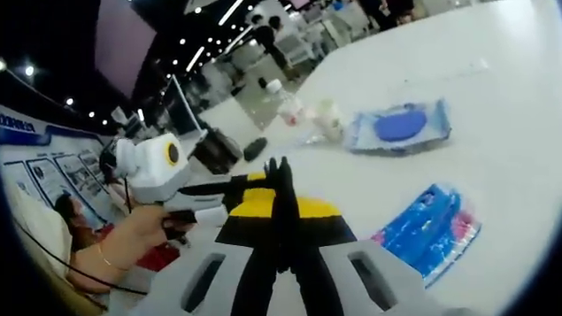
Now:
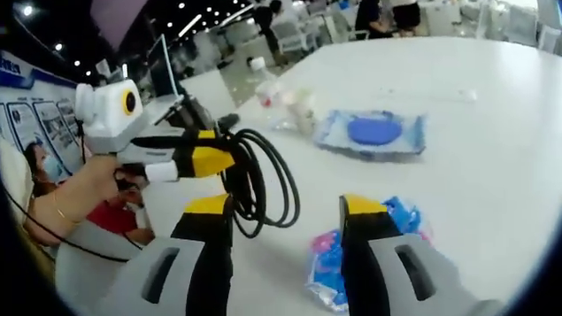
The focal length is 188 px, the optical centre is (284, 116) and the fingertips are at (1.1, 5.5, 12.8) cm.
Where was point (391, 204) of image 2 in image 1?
[431, 193]
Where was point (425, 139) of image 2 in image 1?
[449, 121]
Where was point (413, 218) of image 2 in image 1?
[453, 200]
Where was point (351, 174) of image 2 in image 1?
[389, 173]
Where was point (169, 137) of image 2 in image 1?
[217, 184]
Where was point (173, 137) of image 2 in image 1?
[221, 183]
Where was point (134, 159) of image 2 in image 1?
[182, 207]
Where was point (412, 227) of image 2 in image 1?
[453, 209]
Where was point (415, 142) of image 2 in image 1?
[441, 126]
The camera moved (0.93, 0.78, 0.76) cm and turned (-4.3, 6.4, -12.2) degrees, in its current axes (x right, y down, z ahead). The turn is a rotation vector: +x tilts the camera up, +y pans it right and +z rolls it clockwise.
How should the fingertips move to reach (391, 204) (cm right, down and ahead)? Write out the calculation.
In image 1: (431, 193)
Lens distortion: too large to triangulate
Depth by eye ≈ 19.1 cm
Right of the camera ≈ 13.6 cm
Down from the camera ≈ 11.3 cm
Offset = (right, down, depth) − fingertips = (13.6, 11.3, 19.1) − (1.1, 5.5, 12.8) = (12.5, 5.8, 6.3) cm
Between the fingers? no
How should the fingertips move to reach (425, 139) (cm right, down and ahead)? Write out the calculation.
In image 1: (449, 121)
Lens distortion: too large to triangulate
Depth by eye ≈ 22.6 cm
Right of the camera ≈ 21.4 cm
Down from the camera ≈ 3.6 cm
Offset = (right, down, depth) − fingertips = (21.4, 3.6, 22.6) − (1.1, 5.5, 12.8) = (20.3, -1.9, 9.8) cm
Between the fingers? no
